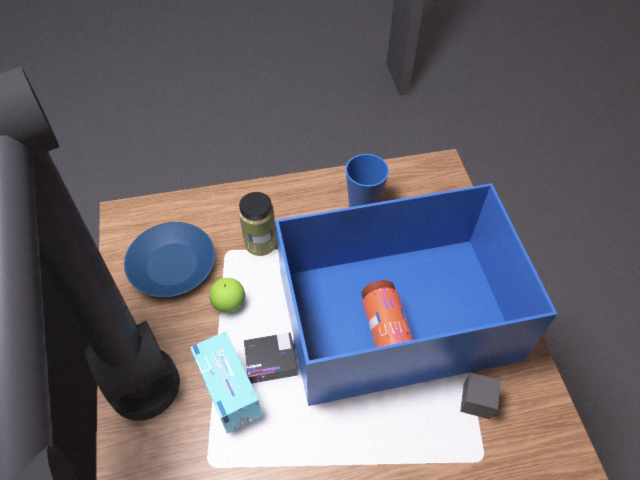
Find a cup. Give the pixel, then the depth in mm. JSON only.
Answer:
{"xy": [365, 174], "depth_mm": 1175}

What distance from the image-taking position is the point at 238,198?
4.007 ft

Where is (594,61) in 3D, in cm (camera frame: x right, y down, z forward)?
(112.3, -73.0, 242.3)

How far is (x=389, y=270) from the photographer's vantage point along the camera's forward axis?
1.118 m

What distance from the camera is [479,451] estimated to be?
0.929m

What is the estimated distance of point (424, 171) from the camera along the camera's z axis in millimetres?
1266

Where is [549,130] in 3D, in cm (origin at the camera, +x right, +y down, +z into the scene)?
(85.0, -40.6, 219.3)

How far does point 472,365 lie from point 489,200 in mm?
286

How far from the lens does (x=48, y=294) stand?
47.26 inches

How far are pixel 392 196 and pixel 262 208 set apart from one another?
31.2cm

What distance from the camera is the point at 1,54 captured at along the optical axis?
7.984 feet

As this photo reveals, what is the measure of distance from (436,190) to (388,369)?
464 mm

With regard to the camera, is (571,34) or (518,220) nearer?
(518,220)

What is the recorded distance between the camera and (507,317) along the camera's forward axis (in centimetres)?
104.5

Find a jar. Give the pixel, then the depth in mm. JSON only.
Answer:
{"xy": [258, 223], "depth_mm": 1049}

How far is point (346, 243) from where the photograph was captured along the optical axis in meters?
1.070

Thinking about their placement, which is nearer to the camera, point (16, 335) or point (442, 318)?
point (16, 335)

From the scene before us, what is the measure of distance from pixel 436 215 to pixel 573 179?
3.978ft

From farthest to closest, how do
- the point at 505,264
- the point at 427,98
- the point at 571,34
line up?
the point at 571,34, the point at 427,98, the point at 505,264
